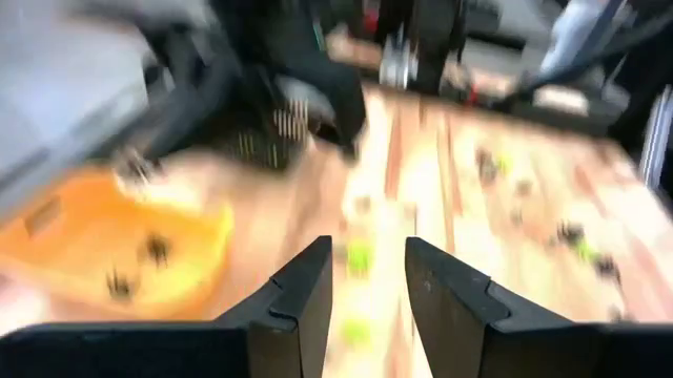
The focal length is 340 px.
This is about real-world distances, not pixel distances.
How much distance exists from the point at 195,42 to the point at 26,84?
233.9cm

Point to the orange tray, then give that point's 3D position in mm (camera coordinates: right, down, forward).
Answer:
(116, 252), at (-199, 54, 302)

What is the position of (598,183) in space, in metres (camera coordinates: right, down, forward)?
(0.390, -0.014, 0.507)

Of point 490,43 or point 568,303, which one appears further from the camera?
point 490,43

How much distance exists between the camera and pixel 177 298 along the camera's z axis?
22.3 centimetres

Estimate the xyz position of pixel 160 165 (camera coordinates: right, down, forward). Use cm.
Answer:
(-10.5, -1.6, 19.8)

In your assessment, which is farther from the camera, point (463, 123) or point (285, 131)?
point (463, 123)

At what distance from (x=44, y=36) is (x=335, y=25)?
2.95 m

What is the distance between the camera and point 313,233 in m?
0.36

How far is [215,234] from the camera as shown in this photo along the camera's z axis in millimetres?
309

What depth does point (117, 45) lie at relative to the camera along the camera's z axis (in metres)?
2.31

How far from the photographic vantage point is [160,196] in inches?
14.23

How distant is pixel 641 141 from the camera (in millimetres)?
561

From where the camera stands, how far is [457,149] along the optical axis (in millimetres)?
513

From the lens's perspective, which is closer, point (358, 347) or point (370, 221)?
point (358, 347)

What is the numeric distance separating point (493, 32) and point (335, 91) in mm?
818

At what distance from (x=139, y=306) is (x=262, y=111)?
149mm

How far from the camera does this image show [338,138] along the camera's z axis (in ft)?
0.70
